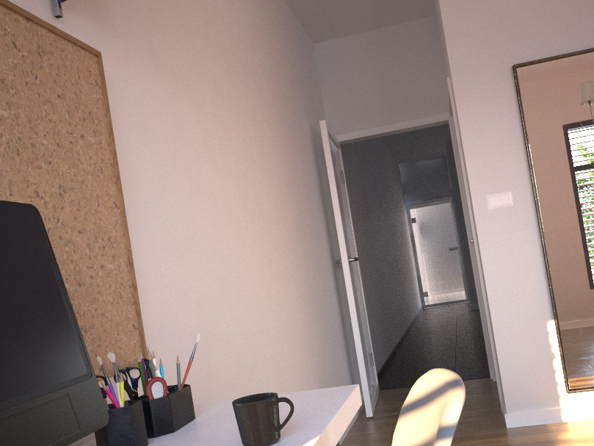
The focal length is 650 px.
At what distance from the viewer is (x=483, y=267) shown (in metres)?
3.66

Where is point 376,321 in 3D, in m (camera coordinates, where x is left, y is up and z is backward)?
(-0.77, -0.96, -6.27)

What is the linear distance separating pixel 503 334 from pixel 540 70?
58.9 inches

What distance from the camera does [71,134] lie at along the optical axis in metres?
1.56

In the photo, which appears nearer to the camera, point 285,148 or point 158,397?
point 158,397

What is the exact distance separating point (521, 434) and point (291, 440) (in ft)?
8.88

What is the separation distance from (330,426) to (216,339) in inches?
45.9

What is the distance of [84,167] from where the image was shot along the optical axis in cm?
159

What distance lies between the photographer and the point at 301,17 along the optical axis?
4.88m

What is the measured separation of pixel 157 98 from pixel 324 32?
10.9 feet

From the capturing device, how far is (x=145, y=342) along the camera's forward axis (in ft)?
5.95

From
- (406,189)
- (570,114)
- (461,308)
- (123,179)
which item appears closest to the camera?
(123,179)

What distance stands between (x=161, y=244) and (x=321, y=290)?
222cm

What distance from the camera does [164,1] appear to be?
2.41m

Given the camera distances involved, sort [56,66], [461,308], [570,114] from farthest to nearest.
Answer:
1. [461,308]
2. [570,114]
3. [56,66]

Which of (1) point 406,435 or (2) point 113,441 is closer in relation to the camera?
(1) point 406,435

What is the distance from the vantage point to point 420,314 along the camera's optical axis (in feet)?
38.6

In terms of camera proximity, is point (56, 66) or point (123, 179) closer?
point (56, 66)

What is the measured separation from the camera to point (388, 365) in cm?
647

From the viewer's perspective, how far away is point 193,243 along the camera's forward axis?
2.27 metres

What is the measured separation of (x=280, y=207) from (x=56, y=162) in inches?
81.3

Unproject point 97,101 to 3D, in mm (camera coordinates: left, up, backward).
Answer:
(511, 309, -1709)

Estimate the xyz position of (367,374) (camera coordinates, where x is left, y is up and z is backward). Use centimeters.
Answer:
(-51, -109, -460)
